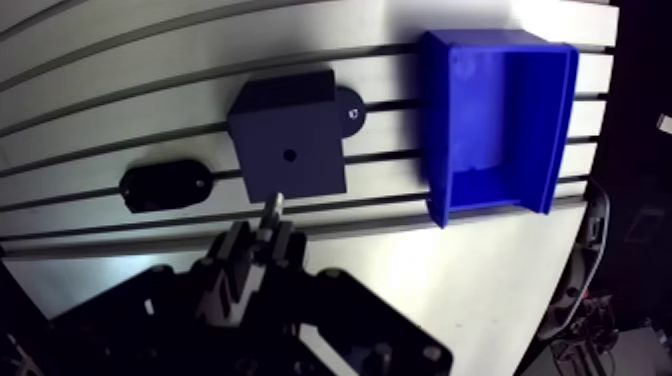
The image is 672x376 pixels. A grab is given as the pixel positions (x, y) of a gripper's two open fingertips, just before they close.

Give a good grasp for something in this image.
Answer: [[420, 110], [458, 105]]

